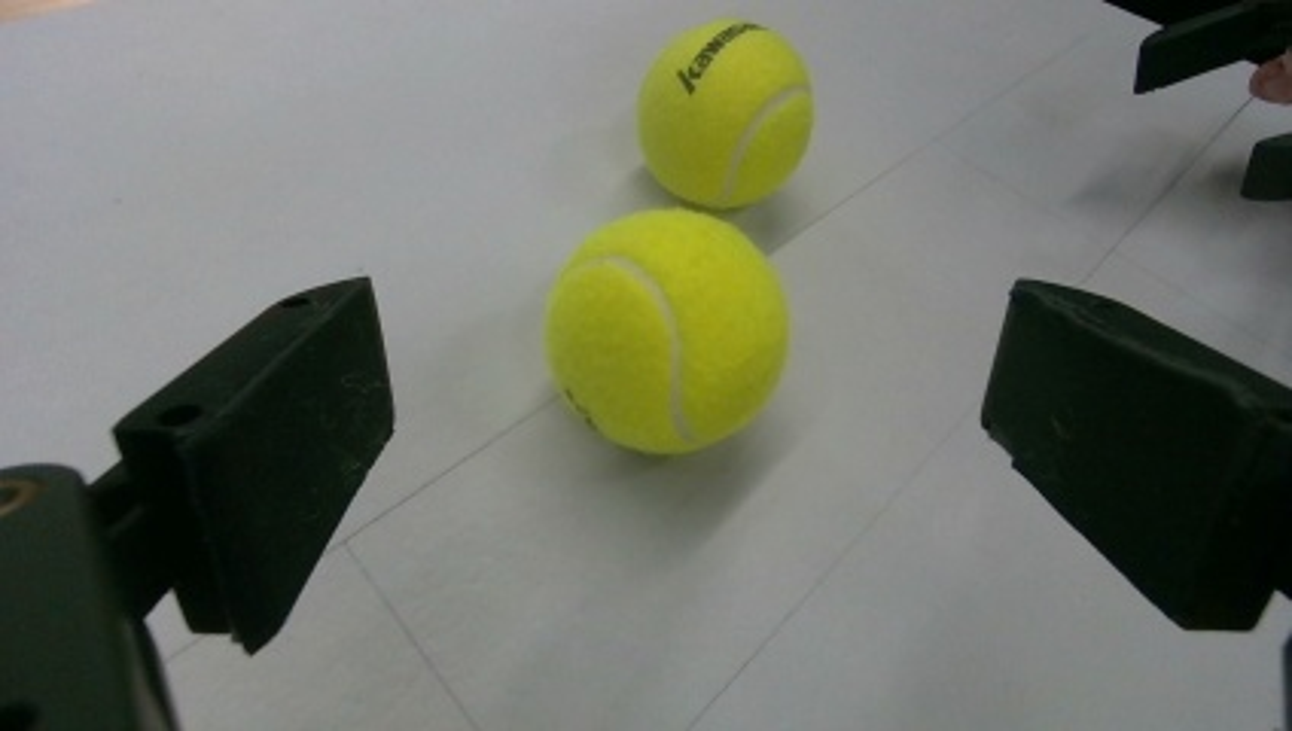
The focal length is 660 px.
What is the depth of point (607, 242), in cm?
16.5
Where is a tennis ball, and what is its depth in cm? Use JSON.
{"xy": [665, 303], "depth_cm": 15.4}
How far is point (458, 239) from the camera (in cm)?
24.1
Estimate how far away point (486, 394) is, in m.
0.203
